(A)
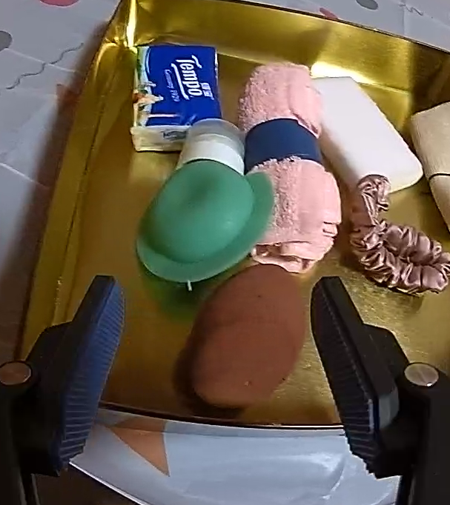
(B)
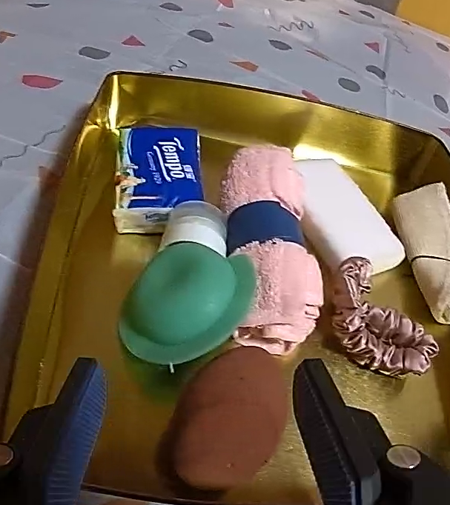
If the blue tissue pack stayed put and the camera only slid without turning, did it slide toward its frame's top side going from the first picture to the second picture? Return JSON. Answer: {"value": "yes"}
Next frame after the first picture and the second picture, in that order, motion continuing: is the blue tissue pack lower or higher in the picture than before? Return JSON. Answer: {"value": "lower"}
